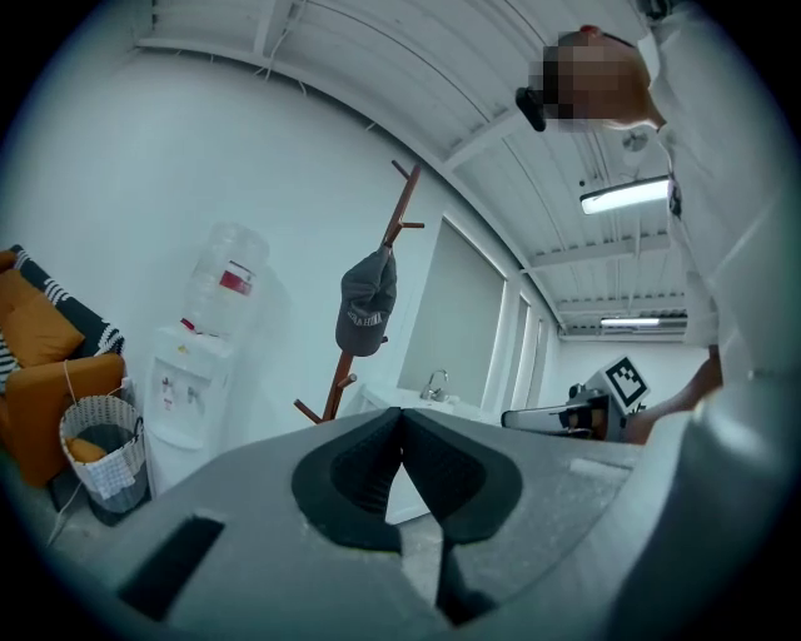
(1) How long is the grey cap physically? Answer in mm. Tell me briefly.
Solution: Lengthwise, the grey cap comes in at around 254 millimeters.
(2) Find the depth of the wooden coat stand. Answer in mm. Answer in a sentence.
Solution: The wooden coat stand has a depth from the camera of 416 millimeters.
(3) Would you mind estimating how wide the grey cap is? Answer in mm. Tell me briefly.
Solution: In reality, the grey cap is 122 millimeters wide.
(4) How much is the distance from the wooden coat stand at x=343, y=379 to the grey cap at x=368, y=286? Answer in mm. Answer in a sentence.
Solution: The 3D distance between the wooden coat stand at x=343, y=379 and the grey cap at x=368, y=286 comes to 223 millimeters.
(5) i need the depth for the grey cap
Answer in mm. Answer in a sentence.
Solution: Relative to the camera, the grey cap sits at a depth of 404 millimeters.
